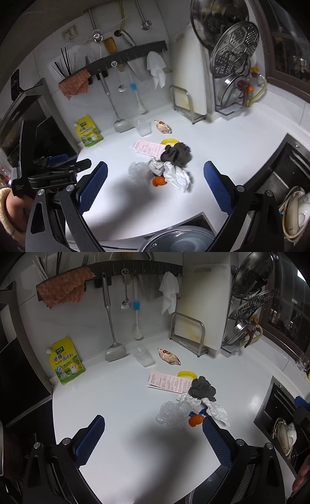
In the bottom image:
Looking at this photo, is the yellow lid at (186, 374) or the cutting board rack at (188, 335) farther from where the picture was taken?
the cutting board rack
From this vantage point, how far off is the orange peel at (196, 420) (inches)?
11.8 inches
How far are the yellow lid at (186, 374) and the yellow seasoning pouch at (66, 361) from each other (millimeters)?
484 millimeters
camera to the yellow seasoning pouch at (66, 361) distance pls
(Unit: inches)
15.7 inches
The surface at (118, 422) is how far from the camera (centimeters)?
31.8 centimeters
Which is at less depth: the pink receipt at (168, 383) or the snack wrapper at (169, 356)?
the pink receipt
